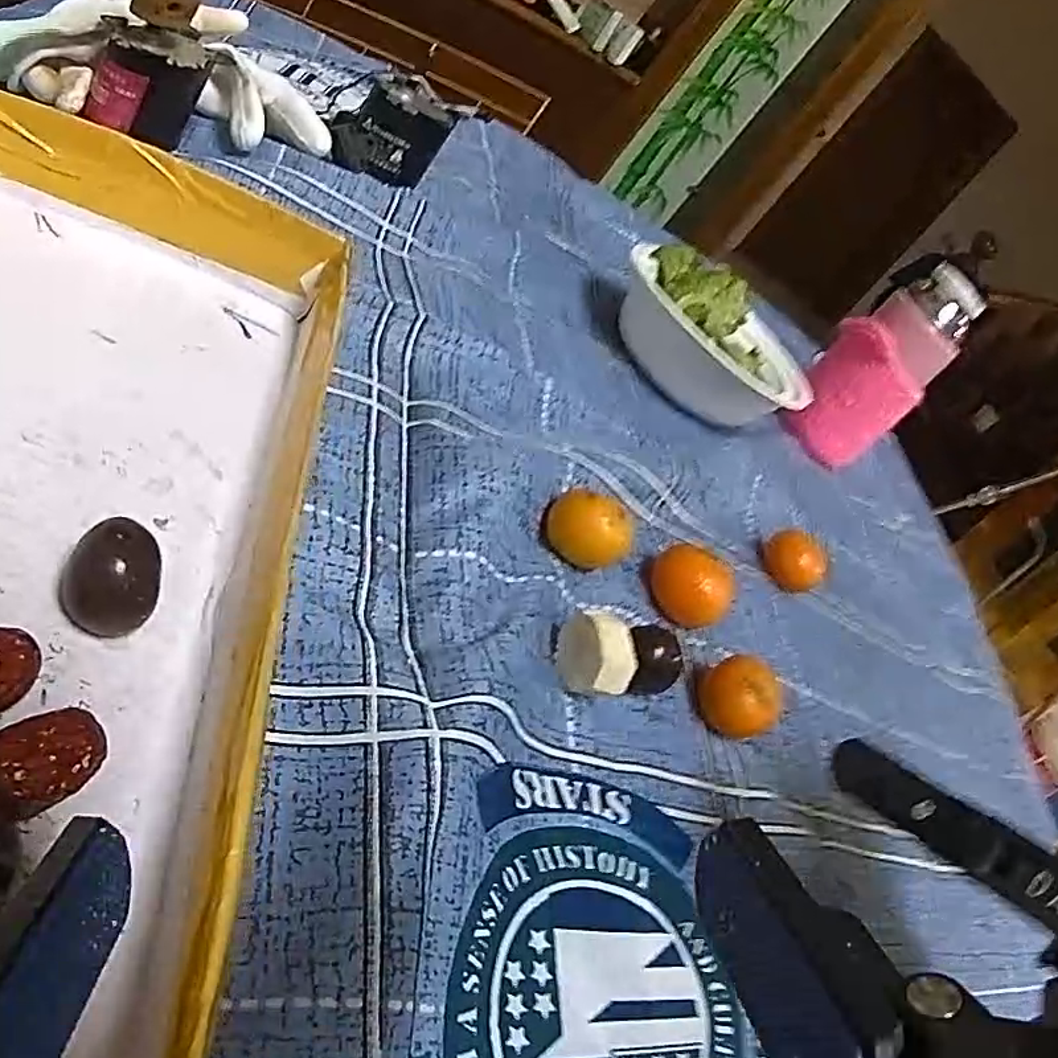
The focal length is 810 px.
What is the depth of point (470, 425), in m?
0.334
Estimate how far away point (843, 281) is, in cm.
413.8
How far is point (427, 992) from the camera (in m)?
0.177
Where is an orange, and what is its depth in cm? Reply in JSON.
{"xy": [693, 587], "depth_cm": 32.2}
